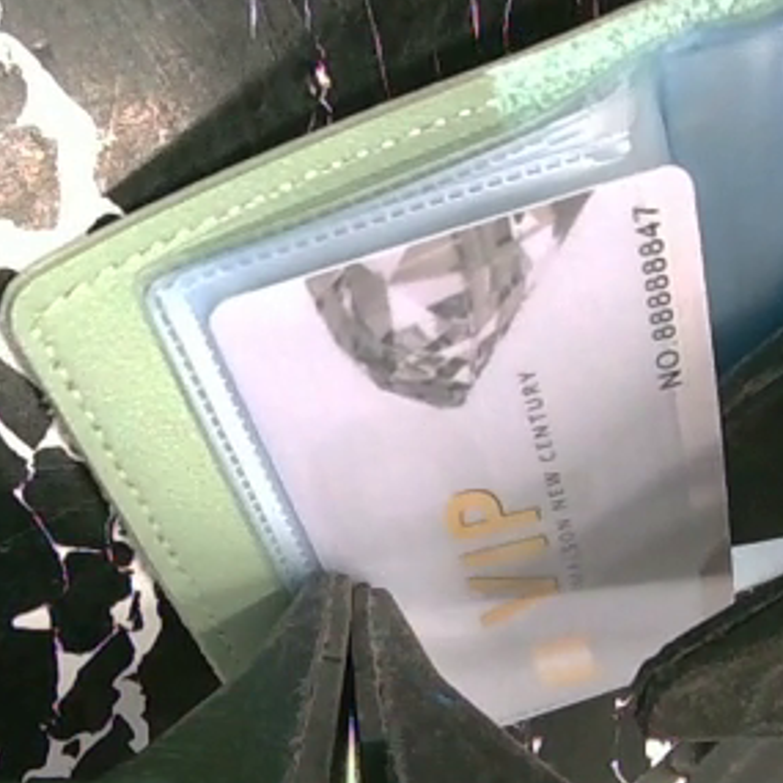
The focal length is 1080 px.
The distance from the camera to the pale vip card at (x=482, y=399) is 13.4 centimeters.
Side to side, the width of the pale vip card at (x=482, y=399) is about 5.5 centimeters.
